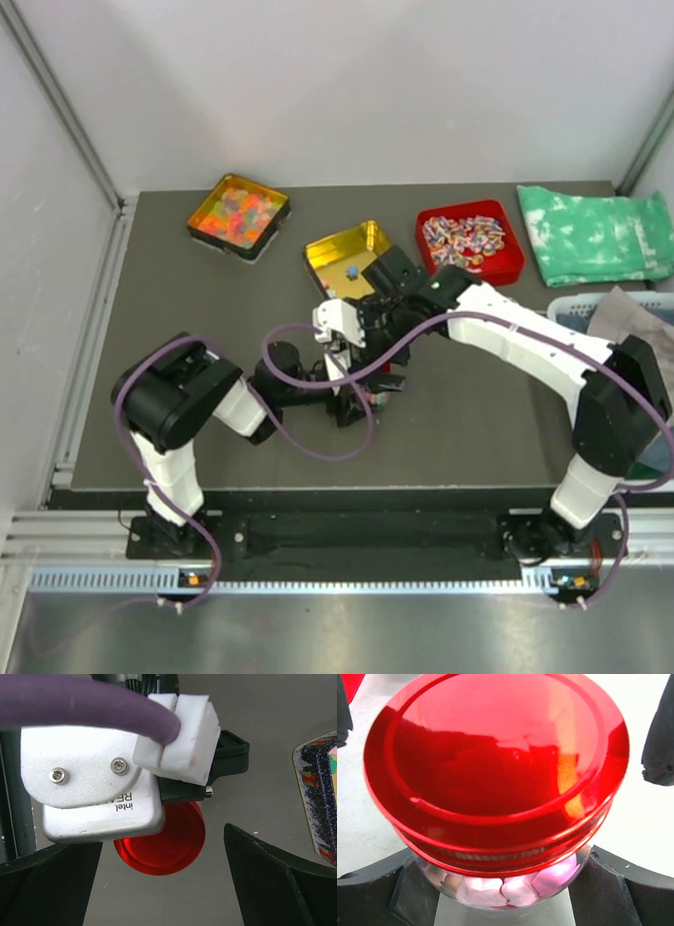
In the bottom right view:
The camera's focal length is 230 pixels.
closest to cam between the shiny red lid at [494, 752] and point [661, 799]?
the shiny red lid at [494, 752]
How far is point [624, 874] from me, looking through this camera?
0.074 m
How far off is point [491, 719] from whoever took this picture?
0.057 m
At what distance from the camera does point [529, 889] appear?
0.073 m
Camera distance of point [618, 918]?
0.072 m
